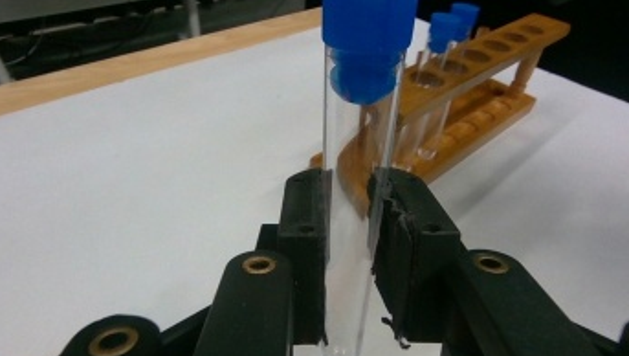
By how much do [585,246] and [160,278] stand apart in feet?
0.91

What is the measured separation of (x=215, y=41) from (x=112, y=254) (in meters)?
0.36

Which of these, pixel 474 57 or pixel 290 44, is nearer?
pixel 474 57

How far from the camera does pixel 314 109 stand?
375 millimetres

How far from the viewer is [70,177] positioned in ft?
0.94

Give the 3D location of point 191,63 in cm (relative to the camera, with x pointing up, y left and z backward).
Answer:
(12.2, 13.1, -42.8)

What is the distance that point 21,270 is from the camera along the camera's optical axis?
22.4 centimetres

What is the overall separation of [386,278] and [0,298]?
22.6 centimetres

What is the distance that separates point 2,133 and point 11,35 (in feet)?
6.30

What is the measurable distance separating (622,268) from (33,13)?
1803 mm

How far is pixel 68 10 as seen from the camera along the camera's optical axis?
149.6 cm

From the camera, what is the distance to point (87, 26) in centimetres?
195.5

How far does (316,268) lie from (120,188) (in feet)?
0.80

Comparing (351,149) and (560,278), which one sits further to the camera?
(560,278)

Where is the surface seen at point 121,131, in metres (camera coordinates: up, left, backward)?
(0.039, 0.160, -0.330)

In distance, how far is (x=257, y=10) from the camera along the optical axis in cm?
230.0

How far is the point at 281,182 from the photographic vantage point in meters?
0.30

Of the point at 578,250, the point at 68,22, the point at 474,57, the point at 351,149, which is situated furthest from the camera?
the point at 68,22

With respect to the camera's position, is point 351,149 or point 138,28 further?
point 138,28

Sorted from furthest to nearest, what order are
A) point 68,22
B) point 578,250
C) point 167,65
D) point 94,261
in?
point 68,22 → point 167,65 → point 578,250 → point 94,261

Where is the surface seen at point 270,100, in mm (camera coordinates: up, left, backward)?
(74, 42, -383)

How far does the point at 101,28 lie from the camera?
6.414 ft

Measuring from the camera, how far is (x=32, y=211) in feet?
0.85
